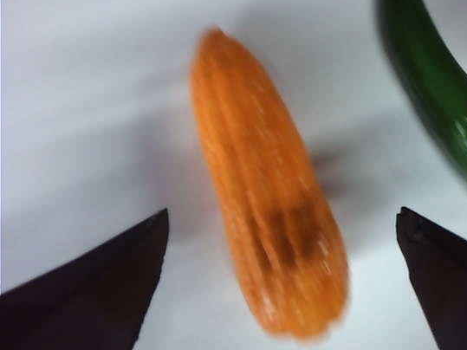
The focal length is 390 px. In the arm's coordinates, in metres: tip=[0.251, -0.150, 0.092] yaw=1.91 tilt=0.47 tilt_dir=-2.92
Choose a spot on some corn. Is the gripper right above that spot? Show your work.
Corn: at (265, 195)
Spot straight below the gripper: (280, 217)
Offset right in the image ≈ -0.006 m
Offset up in the image ≈ 0.010 m
Image right, in the arm's axes = (cos(yaw), sin(yaw)) = (cos(1.91), sin(1.91)) = (-0.333, 0.943)
Image up, in the arm's axes = (-sin(yaw), cos(yaw)) = (-0.943, -0.333)
Move = offset right × image right + offset up × image up = -0.006 × (-0.333, 0.943) + 0.010 × (-0.943, -0.333) = (-0.007, -0.009) m
New position = tip + move = (0.251, -0.150) + (-0.007, -0.009) = (0.244, -0.159) m
Distance to move = √((-0.007)² + (-0.009)²) = 0.011 m
Lined up (within 0.02 m)? 0.011 < 0.02, so yes
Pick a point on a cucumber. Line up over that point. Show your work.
Cucumber: at (450, 98)
Spot straight below the gripper: (280, 217)
Offset right in the image ≈ 0.079 m
Offset up in the image ≈ 0.052 m
Image right, in the arm's axes = (cos(yaw), sin(yaw)) = (cos(1.91), sin(1.91)) = (-0.333, 0.943)
Image up, in the arm's axes = (-sin(yaw), cos(yaw)) = (-0.943, -0.333)
Move = offset right × image right + offset up × image up = 0.079 × (-0.333, 0.943) + 0.052 × (-0.943, -0.333) = (-0.075, 0.057) m
New position = tip + move = (0.251, -0.150) + (-0.075, 0.057) = (0.176, -0.093) m
Distance to move = √((-0.075)² + 0.057²) = 0.094 m
Lined up already (within 0.02 m)? 0.094 ≥ 0.02, so no
